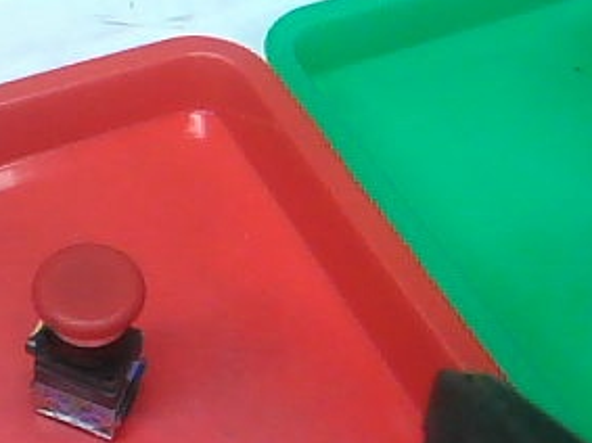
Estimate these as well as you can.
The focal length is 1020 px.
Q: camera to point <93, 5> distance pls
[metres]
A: 0.543 metres.
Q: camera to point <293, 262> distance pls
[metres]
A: 0.449 metres.
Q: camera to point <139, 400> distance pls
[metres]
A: 0.395 metres.
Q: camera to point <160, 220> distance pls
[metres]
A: 0.453 metres.
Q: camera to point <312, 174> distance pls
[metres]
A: 0.447 metres.
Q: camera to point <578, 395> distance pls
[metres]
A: 0.431 metres.
